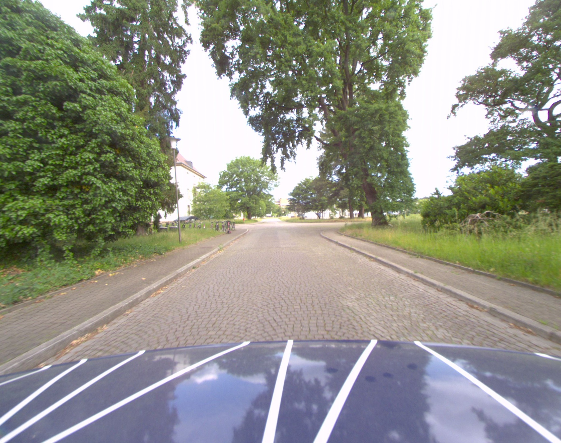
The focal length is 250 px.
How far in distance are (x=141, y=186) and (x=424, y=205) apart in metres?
15.1

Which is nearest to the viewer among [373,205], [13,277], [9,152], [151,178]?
[9,152]

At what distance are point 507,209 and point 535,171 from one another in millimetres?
3927

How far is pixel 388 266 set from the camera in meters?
7.32

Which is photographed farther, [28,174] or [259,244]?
[259,244]

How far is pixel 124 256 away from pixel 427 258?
9865mm

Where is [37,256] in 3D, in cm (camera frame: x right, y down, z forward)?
(-560, 80, 598)

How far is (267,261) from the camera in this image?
8981 millimetres

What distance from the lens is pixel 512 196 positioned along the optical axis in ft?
36.7

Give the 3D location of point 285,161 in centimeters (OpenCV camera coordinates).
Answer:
(70, -715, 2937)

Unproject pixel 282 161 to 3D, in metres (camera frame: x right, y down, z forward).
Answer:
(0.32, -6.56, 26.94)

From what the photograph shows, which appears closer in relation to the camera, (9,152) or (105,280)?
(9,152)

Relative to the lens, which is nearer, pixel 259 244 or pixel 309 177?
pixel 259 244

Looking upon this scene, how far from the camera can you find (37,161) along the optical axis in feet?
18.8

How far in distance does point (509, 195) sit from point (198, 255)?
49.0 feet

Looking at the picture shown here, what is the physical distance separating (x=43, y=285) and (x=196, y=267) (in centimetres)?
386

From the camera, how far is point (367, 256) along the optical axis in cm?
895

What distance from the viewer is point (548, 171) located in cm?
1201

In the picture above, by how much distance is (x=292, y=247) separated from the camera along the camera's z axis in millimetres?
12838

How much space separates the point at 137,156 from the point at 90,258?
3.75m

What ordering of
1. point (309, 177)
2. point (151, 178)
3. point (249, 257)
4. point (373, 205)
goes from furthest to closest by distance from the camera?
point (309, 177)
point (373, 205)
point (249, 257)
point (151, 178)

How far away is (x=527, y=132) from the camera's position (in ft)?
45.9

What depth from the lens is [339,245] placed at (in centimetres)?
1277
